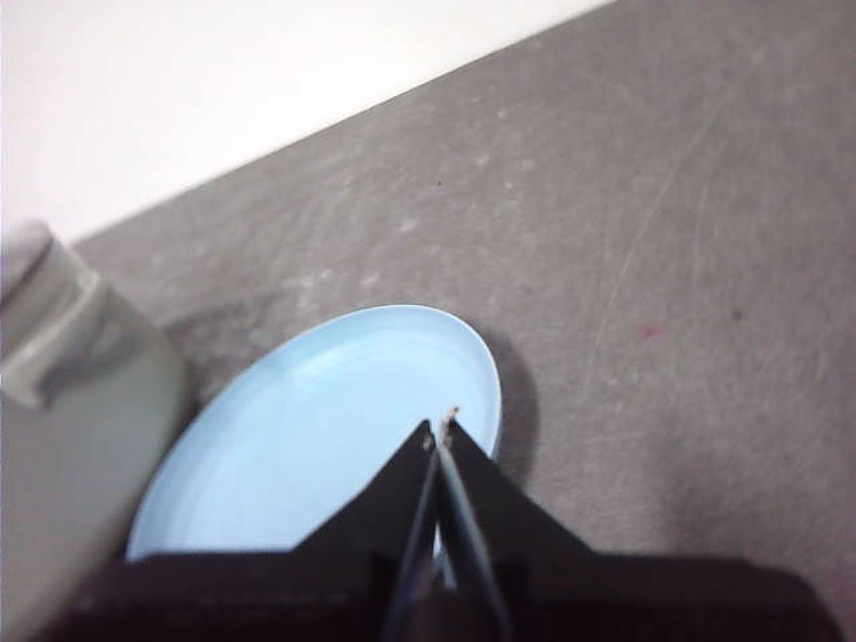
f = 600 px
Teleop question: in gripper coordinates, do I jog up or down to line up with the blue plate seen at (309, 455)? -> You'd move down.
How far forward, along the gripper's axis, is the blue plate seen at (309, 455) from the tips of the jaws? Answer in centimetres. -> I'd say 15.6 centimetres.
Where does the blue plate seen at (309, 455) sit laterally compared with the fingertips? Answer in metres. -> 0.068 metres to the left.
